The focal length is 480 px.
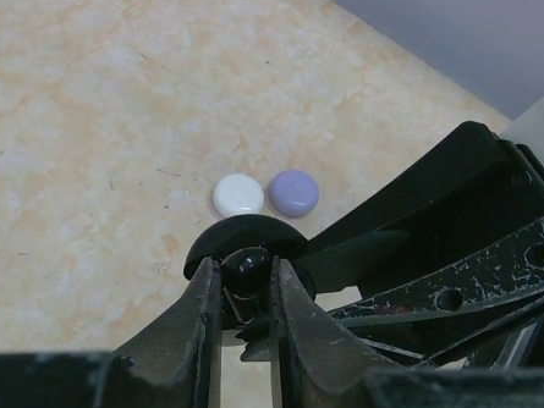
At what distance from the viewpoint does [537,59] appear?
2.011 ft

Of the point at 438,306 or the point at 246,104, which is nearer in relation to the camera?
the point at 438,306

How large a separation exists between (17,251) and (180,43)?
0.31 meters

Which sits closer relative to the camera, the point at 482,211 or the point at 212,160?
the point at 482,211

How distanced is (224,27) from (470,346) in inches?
19.96

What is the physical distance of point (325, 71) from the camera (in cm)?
59.8

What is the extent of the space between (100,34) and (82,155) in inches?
6.79

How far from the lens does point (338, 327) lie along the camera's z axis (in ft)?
0.31

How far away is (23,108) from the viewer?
0.47 m

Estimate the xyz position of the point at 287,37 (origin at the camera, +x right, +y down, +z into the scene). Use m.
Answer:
(0.019, -0.213, 0.615)

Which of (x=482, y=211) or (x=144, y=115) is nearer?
(x=482, y=211)

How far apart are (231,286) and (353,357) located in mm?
74

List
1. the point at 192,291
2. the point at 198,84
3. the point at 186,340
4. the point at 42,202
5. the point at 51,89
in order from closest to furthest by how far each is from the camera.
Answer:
the point at 186,340 < the point at 192,291 < the point at 42,202 < the point at 51,89 < the point at 198,84

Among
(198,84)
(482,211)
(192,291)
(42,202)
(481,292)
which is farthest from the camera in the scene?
(198,84)

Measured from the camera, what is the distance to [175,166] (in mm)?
478

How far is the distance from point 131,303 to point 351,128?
0.32 metres

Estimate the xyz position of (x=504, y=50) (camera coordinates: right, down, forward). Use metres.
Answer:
(0.298, -0.198, 0.630)

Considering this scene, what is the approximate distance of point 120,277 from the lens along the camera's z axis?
0.41 meters

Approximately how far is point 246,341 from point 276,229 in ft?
0.15

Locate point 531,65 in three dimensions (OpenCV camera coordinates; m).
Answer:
(0.328, -0.176, 0.622)

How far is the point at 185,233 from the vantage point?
17.49 inches

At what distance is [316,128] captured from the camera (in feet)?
1.79

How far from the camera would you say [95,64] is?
52.1 cm
